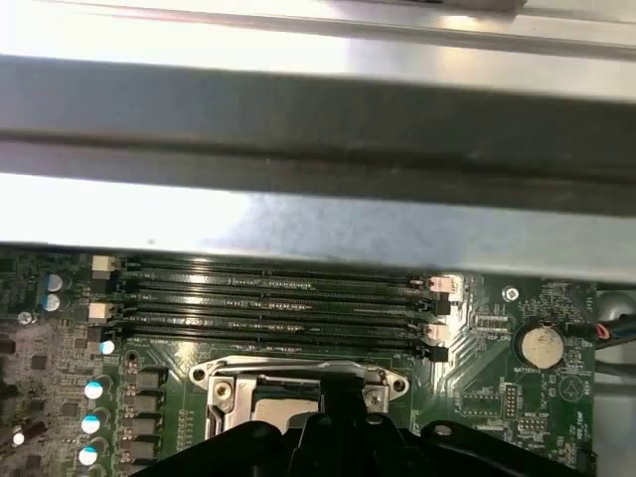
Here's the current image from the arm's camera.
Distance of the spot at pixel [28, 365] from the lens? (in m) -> It's 0.18 m away.
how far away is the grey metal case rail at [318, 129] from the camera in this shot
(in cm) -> Estimated at 4 cm.
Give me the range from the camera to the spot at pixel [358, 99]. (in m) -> The spot at pixel [358, 99] sits about 0.04 m away.
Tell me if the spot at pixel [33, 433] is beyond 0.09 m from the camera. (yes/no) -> Yes
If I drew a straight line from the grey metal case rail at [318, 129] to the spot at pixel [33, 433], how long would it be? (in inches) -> The distance is about 8 in.
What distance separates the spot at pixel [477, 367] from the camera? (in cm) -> Its depth is about 19 cm.
